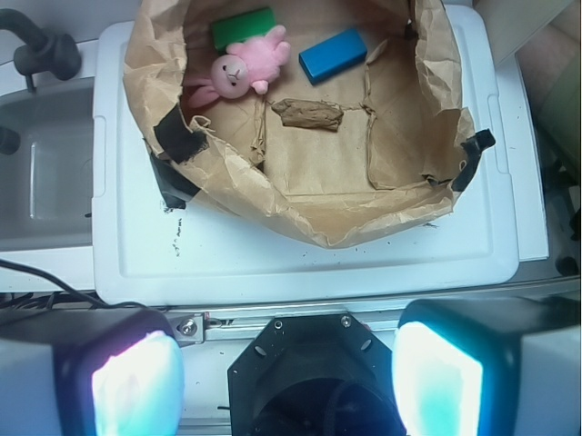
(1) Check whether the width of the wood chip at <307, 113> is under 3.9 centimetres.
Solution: Yes.
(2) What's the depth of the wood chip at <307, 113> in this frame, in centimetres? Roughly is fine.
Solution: Close to 29 centimetres.
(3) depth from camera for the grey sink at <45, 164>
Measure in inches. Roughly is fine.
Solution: 12 inches from the camera.
